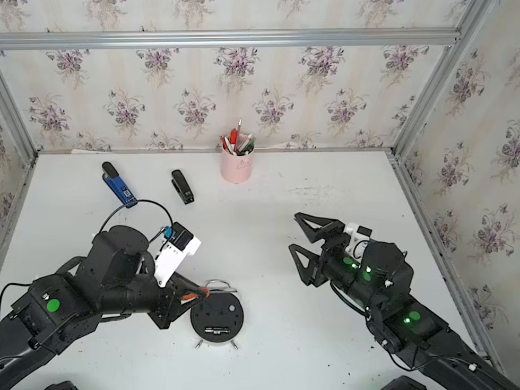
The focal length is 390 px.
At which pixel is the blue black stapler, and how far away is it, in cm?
(117, 184), 110.1 cm
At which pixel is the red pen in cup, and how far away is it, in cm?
(234, 133), 109.1 cm
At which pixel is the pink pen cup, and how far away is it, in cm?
(236, 161), 108.5 cm
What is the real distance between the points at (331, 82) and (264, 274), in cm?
57.1
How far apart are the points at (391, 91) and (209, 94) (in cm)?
52.1
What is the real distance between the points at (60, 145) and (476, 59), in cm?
118.1
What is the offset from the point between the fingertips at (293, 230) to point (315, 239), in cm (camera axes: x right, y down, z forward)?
1.9, 0.6, -8.9
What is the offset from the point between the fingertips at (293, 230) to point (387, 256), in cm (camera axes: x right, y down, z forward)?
9.8, 1.8, -18.3
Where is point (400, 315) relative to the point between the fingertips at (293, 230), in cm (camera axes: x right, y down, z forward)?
12.1, 10.9, -17.6
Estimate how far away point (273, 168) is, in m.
1.199
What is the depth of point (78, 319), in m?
0.457
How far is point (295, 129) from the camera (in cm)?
122.5
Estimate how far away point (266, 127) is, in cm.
121.6
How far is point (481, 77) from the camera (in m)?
0.934
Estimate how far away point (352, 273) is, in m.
0.647
